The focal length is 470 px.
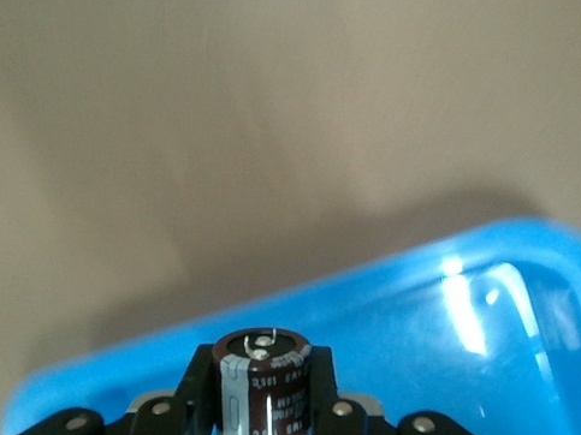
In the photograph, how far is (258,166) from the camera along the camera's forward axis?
205mm

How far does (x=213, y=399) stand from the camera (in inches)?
5.71

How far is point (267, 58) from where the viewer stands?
0.197m

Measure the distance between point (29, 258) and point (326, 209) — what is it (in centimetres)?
14.4

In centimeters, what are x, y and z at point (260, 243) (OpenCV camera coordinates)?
(-1.3, 1.2, 21.0)

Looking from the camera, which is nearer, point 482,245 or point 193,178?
point 482,245

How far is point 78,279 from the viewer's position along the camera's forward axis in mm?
222

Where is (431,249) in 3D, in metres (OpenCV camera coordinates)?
(0.051, 0.011, 0.168)

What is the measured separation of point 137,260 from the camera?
217mm

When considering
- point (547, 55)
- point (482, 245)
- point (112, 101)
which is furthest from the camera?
point (112, 101)

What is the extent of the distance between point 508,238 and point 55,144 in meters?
0.195

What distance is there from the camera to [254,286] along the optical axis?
21.3cm

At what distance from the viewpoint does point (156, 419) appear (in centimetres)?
11.3

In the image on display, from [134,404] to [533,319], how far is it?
164mm

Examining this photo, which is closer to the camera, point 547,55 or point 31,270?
point 547,55

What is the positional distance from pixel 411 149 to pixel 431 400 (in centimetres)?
11.3

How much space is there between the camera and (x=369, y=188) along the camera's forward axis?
20.1 cm

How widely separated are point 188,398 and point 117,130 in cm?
13.1

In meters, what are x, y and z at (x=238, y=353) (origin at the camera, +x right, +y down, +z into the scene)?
(-0.015, 0.041, 0.140)

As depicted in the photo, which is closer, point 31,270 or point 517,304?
point 517,304

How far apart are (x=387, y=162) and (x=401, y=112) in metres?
0.022

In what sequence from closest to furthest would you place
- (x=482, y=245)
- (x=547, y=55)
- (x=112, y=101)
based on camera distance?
(x=482, y=245)
(x=547, y=55)
(x=112, y=101)

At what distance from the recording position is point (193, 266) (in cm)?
21.5
